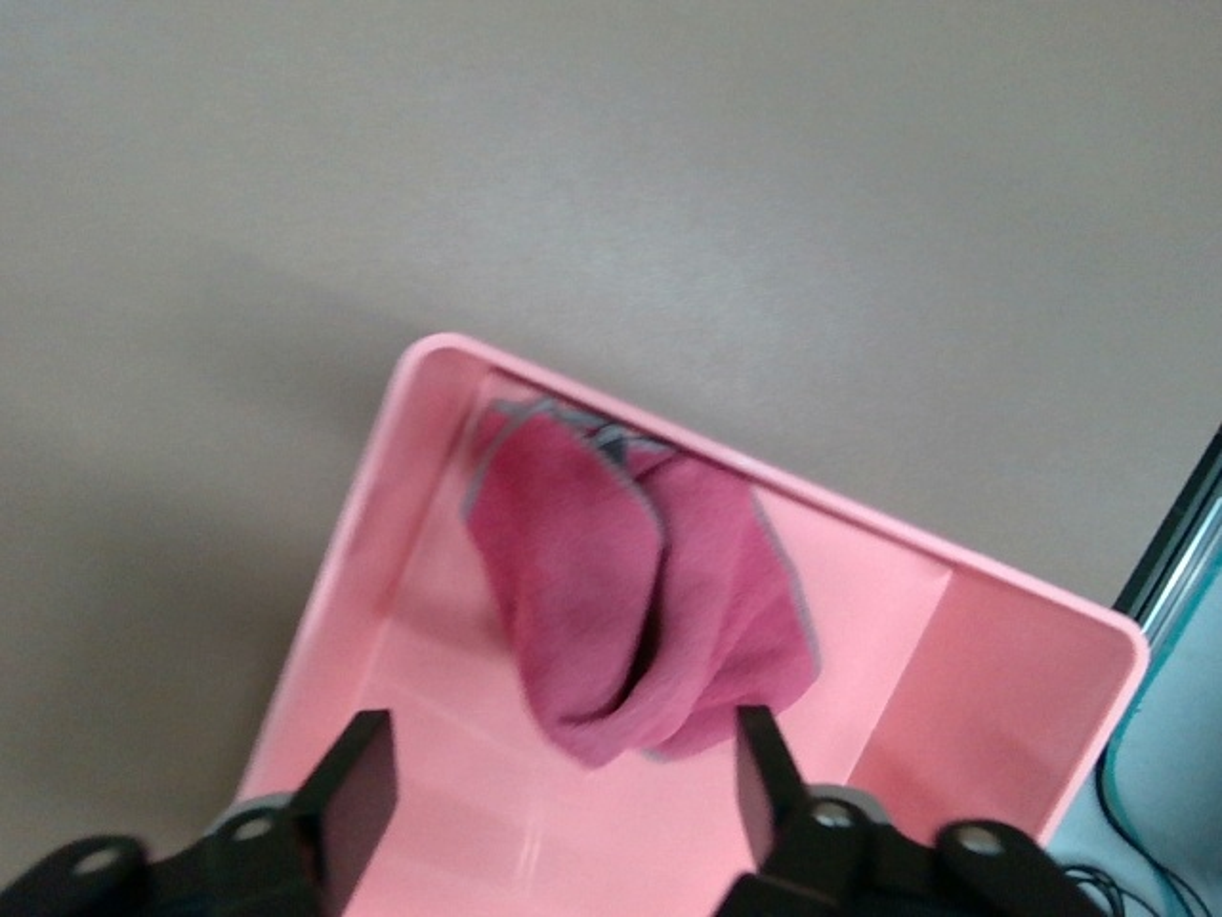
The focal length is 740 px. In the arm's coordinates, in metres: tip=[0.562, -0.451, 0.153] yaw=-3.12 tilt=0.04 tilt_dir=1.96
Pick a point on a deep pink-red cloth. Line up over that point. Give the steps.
Deep pink-red cloth: pixel (646, 591)
Where the gripper would land: (576, 600)
Error right in the picture ≈ 0.024 m
Error up in the picture ≈ -0.001 m
Picture right, in the arm's axes = (cos(yaw), sin(yaw)) = (cos(-3.12), sin(-3.12)) = (-1.000, -0.022)
Picture up, in the arm's axes = (-sin(yaw), cos(yaw)) = (0.022, -1.000)
Move = error right × picture right + error up × picture up = 0.024 × (-1.000, -0.022) + (-0.001) × (0.022, -1.000) = (-0.024, 0.000) m
Target = tip + move = (0.562, -0.451) + (-0.024, 0.000) = (0.538, -0.451) m
Distance to move = √((-0.024)² + 0.000²) = 0.024 m
Already lined up (within 0.02 m)? 0.024 ≥ 0.02, so no
